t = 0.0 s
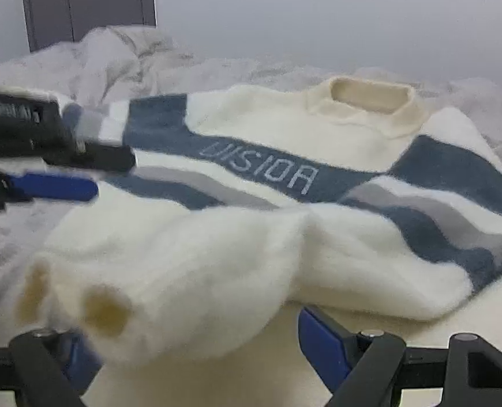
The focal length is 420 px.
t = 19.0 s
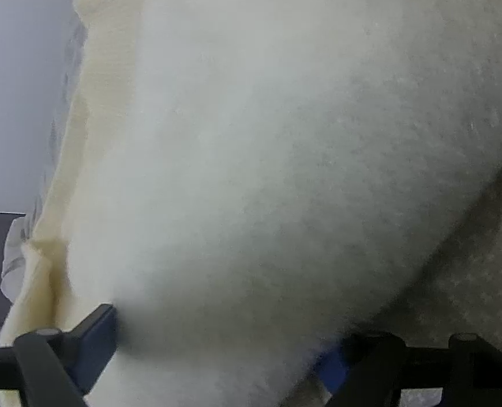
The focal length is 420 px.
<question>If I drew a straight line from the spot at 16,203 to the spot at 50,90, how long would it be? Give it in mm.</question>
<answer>528</answer>
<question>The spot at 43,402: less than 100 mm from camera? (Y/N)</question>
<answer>Y</answer>
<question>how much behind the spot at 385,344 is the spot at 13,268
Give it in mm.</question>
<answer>843</answer>
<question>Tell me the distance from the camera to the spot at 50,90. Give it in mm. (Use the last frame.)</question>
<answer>1232</answer>
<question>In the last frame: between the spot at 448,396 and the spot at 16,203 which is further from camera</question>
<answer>spot at 16,203</answer>
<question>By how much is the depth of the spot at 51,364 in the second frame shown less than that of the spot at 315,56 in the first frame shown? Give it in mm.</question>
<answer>1270</answer>
